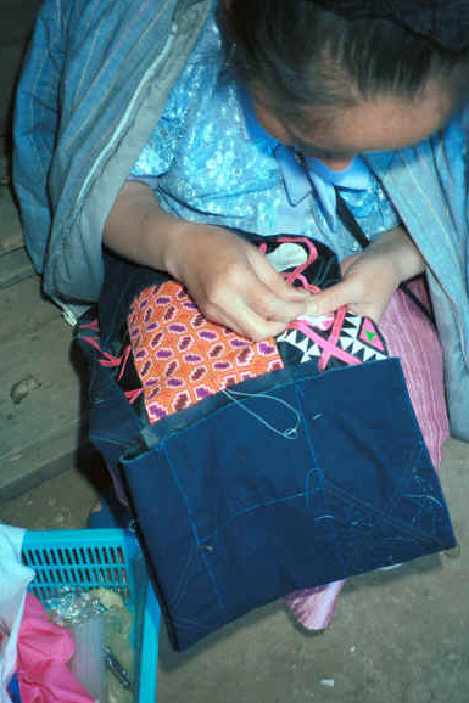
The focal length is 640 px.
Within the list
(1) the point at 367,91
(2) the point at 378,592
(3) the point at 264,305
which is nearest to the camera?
(1) the point at 367,91

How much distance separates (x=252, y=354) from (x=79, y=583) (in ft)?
1.71

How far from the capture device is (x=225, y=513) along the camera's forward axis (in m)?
0.77

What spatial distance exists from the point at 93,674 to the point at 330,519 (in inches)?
18.7

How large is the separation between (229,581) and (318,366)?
0.30m

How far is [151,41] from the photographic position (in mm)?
823

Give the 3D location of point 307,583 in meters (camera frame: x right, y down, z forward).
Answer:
(0.10, 0.31, 0.87)

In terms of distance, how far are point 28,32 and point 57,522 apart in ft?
3.58

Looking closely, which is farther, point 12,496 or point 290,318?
point 12,496

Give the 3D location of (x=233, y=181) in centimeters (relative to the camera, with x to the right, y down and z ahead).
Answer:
(0, -24, 90)

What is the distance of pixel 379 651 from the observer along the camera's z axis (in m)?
1.14

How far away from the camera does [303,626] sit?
1153 mm

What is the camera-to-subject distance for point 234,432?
735 mm

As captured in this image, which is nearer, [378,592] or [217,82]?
[217,82]

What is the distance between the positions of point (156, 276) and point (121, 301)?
0.21ft

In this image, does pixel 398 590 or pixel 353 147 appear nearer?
pixel 353 147

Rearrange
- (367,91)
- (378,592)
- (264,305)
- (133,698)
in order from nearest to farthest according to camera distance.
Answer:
(367,91), (264,305), (133,698), (378,592)

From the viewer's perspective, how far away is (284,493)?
0.78 m

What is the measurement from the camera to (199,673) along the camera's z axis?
1.12 metres

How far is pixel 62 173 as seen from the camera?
941mm

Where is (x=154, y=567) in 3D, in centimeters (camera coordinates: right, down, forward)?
(-9, 26, 76)

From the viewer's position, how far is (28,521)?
1.28 meters

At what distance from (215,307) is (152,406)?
0.45 ft
